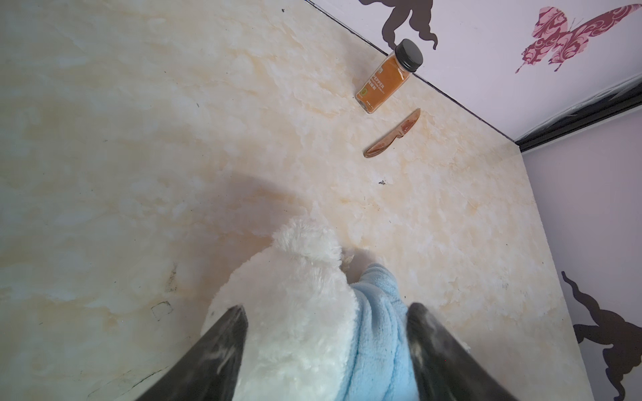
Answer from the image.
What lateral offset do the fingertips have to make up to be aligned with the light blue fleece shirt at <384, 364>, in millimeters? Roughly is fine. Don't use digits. right: forty-one millimetres
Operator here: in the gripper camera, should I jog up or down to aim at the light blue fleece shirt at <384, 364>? down
